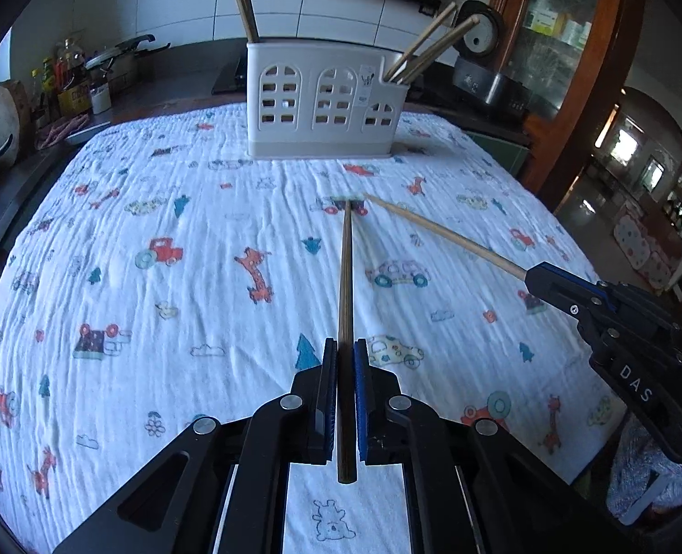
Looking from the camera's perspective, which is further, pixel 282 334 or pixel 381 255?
pixel 381 255

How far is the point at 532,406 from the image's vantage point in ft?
0.523

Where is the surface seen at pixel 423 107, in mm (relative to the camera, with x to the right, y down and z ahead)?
(214, -445, 616)

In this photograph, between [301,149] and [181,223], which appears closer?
[181,223]

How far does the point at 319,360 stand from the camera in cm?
16.8

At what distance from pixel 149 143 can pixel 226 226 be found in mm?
272

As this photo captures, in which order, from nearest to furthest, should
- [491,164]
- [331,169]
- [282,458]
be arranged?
[282,458] → [331,169] → [491,164]

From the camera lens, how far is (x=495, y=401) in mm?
161

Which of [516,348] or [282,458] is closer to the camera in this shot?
[282,458]

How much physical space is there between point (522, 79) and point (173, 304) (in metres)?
1.448

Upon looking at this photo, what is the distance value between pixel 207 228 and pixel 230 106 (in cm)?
35.0

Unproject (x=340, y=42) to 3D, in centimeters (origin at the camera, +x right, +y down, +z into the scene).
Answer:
(-0.7, -94.9, 84.1)

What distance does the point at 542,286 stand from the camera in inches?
5.34

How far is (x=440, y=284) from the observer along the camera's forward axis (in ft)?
0.724

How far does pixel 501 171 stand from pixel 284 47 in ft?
1.361

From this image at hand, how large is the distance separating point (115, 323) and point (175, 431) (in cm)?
9.3

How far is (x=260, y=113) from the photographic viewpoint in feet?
0.868

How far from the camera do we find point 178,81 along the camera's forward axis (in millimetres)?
628

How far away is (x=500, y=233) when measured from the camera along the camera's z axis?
288 millimetres

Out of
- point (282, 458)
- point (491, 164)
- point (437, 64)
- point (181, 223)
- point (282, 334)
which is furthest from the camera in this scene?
point (437, 64)

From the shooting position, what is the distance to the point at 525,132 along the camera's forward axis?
848 mm

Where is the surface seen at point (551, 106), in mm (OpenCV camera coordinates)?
(859, -700, 743)

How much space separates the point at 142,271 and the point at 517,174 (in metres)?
1.246
